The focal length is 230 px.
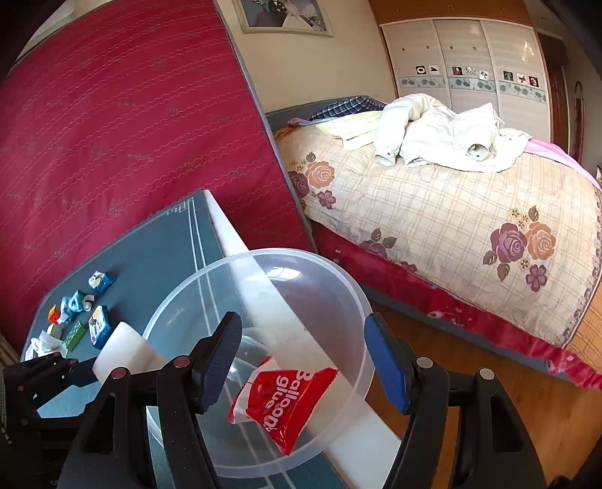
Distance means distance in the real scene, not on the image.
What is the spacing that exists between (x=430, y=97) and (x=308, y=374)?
1.259 metres

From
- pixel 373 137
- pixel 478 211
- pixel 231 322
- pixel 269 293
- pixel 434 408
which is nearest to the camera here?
pixel 434 408

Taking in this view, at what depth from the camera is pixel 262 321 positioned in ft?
0.743

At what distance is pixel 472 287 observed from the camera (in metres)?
0.590

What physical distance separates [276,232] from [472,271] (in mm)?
701

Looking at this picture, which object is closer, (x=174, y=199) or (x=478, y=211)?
(x=478, y=211)

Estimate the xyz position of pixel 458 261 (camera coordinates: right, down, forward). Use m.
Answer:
(0.503, 0.020, 0.620)

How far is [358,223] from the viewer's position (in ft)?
2.852

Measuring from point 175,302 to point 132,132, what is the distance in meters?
0.724

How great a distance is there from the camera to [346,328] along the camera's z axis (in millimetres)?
189

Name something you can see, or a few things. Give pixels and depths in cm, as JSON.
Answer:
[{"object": "bowl", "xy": [260, 254], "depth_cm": 25.2}, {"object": "packet", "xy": [282, 403], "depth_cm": 12.5}, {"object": "sponge", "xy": [120, 350], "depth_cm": 11.1}]

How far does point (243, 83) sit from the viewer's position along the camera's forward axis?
68.4cm

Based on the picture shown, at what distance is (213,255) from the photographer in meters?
0.337

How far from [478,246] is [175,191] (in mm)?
995

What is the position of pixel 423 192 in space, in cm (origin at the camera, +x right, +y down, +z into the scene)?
(41.4, -21.5, 69.2)

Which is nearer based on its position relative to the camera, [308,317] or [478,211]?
[308,317]

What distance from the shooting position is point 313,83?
1704 mm

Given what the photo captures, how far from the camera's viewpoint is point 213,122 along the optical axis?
2.220ft
